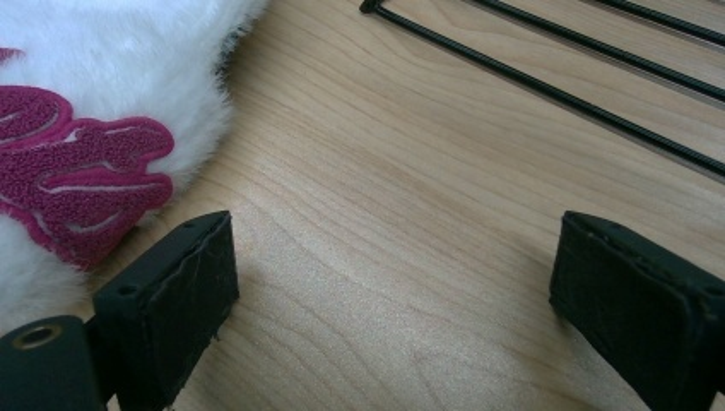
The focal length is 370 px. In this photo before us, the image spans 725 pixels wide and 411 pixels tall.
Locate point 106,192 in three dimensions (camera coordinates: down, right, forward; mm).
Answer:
(-3, -67, 96)

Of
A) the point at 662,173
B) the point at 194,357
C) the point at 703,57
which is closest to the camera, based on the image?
the point at 194,357

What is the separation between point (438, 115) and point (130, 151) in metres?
0.095

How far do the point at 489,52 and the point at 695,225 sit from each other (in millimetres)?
87

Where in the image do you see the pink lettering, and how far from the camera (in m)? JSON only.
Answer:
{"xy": [76, 172], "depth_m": 0.093}

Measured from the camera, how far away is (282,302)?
98mm

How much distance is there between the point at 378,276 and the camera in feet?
0.331

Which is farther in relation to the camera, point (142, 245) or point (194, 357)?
point (142, 245)

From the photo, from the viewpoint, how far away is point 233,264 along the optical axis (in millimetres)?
88

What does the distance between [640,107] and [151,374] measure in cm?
15.9

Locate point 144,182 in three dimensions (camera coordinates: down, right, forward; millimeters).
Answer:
(-6, -61, 103)

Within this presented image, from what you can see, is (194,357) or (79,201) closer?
(194,357)

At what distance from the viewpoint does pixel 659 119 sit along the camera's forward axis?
0.412 feet

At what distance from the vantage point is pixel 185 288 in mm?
65

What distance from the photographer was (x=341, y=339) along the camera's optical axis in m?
0.093

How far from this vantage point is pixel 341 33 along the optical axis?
148 millimetres

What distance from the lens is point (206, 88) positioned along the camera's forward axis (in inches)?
4.76

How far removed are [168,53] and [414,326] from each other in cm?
11.0
